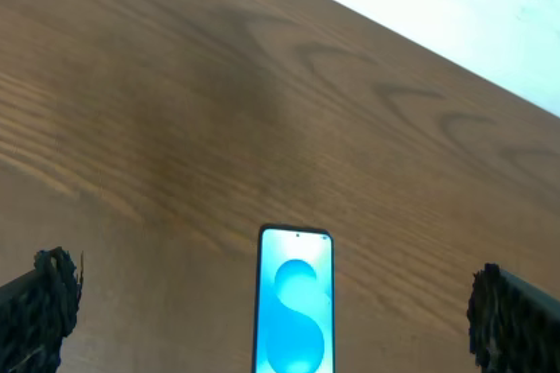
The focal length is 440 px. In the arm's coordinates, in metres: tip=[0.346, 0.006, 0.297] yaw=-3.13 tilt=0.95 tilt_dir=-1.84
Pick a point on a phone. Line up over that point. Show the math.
Phone: pixel (292, 330)
Where the gripper would land: (135, 327)
Offset right in the picture ~ 0.135 m
Offset up in the picture ~ -0.001 m
Picture right, in the arm's axes = (cos(yaw), sin(yaw)) = (cos(-3.13), sin(-3.13)) = (-1.000, -0.012)
Picture up, in the arm's axes = (-sin(yaw), cos(yaw)) = (0.012, -1.000)
Move = offset right * picture right + offset up * picture up = 0.135 * (-1.000, -0.012) + (-0.001) * (0.012, -1.000) = (-0.135, -0.001) m
New position = tip + move = (0.346, 0.006) + (-0.135, -0.001) = (0.211, 0.005) m
Distance to move = sqrt((-0.135)**2 + (-0.001)**2) = 0.135 m
Lined up already (within 0.02 m)? 0.135 >= 0.02, so no
